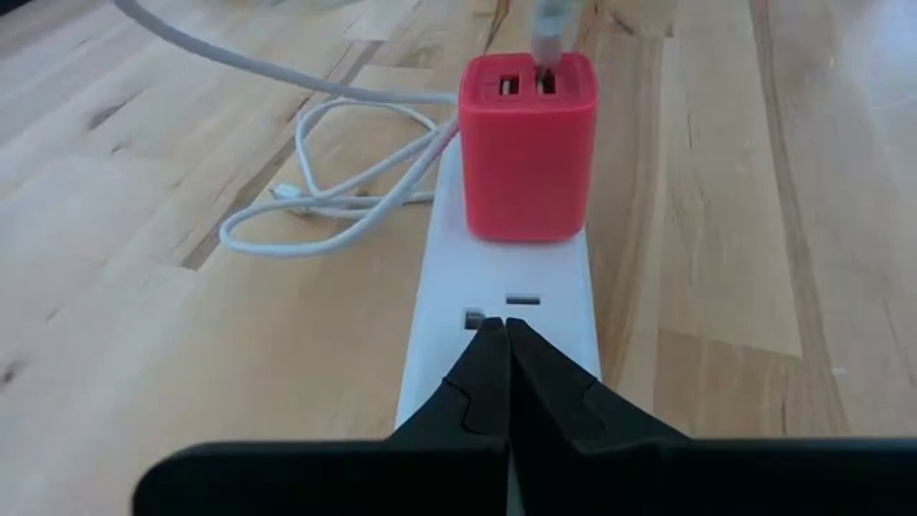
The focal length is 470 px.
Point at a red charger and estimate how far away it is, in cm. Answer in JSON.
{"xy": [526, 113], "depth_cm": 10.6}
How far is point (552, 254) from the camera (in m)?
0.13
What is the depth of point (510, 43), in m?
0.28
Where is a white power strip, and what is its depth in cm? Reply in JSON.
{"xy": [485, 278], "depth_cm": 12.7}
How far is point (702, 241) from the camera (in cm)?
17.5
